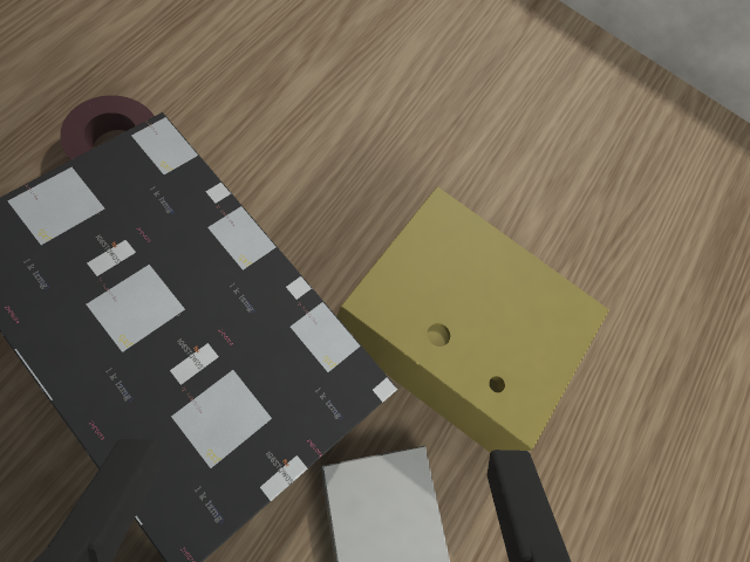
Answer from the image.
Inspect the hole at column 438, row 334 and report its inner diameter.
about 14 mm
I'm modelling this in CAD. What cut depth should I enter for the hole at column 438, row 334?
about 4 mm
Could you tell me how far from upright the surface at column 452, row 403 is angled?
about 0°
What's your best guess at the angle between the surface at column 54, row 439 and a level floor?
about 0°
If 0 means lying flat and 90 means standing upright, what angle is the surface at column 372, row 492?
about 0°
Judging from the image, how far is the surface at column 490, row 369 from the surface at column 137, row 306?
about 187 mm
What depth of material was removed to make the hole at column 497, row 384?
about 9 mm
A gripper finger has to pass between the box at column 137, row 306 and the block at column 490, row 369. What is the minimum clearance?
about 14 mm
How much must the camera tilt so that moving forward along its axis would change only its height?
about 23°
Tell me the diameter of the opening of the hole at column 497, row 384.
about 9 mm
